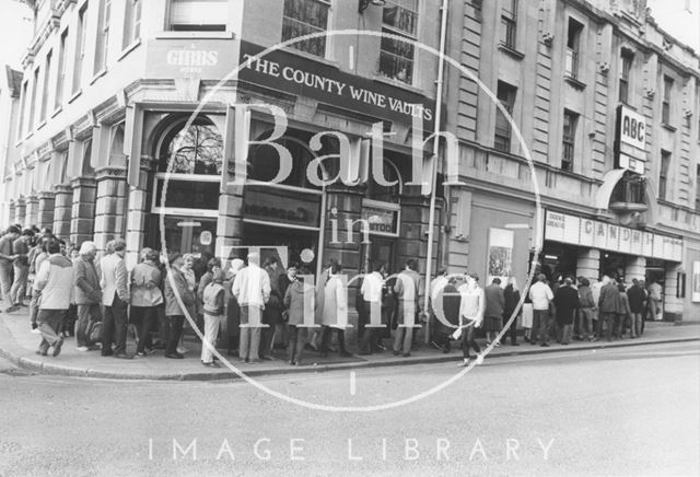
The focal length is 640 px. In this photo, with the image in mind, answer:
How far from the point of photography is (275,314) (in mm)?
11484

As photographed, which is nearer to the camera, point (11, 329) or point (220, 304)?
point (220, 304)

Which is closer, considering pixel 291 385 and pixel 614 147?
pixel 291 385

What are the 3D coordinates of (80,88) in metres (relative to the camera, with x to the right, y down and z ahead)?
(-7.53, -4.20, 17.75)

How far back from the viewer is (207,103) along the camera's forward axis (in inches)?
510

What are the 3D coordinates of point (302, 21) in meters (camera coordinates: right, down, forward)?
(-1.07, -4.88, 14.29)

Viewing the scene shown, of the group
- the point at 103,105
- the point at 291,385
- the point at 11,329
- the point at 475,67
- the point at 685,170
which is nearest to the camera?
the point at 291,385

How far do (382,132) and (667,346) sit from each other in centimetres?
1078

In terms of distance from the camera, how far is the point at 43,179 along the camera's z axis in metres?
21.1

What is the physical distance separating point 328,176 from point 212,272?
15.3 ft

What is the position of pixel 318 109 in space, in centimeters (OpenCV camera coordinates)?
(-70, -289, 1430)

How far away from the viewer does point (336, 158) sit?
14.9 metres

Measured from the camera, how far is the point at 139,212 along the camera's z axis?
1334 centimetres

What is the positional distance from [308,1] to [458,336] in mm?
8148

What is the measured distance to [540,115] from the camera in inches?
803

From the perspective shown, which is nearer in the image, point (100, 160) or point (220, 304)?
point (220, 304)

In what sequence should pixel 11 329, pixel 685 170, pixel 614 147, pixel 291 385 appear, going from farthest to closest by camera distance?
pixel 685 170
pixel 614 147
pixel 11 329
pixel 291 385

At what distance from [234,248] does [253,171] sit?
1.95 meters

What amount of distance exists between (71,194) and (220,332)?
26.8 feet

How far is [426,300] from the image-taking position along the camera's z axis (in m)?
15.7

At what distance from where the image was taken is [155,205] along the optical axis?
44.8 ft

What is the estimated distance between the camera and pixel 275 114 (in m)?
13.4

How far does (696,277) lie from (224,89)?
2409 centimetres
